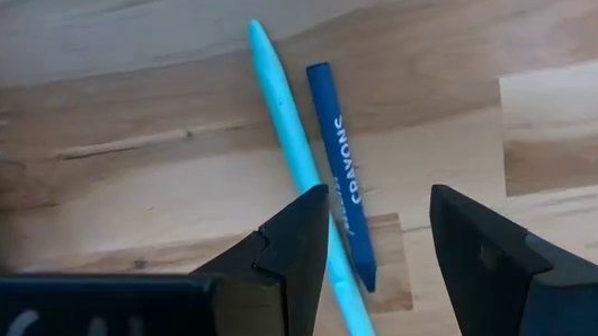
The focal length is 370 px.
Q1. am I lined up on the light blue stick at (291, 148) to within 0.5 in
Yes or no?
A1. no

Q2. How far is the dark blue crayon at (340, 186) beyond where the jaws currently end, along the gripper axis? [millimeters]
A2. About 22 mm along the axis.

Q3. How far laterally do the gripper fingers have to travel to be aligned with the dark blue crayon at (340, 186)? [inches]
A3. 0.6 in left.

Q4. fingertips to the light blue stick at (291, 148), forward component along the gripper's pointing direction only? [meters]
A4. 0.025 m.

